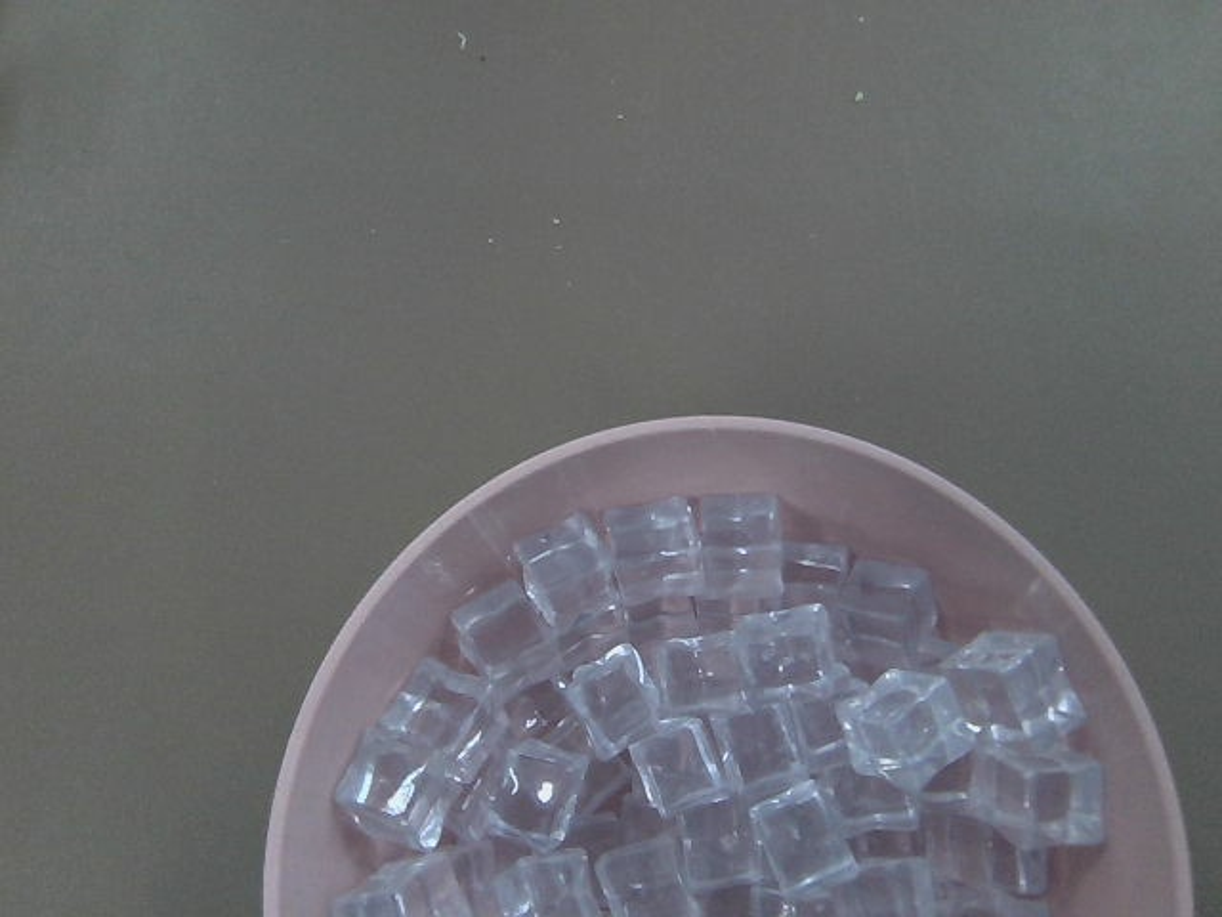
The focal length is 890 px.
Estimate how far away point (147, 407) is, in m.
0.308
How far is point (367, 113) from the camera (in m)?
0.334
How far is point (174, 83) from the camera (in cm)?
33.6
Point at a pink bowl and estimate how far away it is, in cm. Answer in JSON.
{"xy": [850, 491], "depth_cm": 22.6}
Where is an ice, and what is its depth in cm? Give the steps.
Location: (905, 726)
Endpoints: (851, 763), (955, 698)
Size in pixels = √((955 - 851)² + (763 - 698)²) = 123 px
Actual size ≈ 3.1 cm
Distance = focal length × actual size / size in pixels = 890 × 3.1 / 123 = 22.4 cm
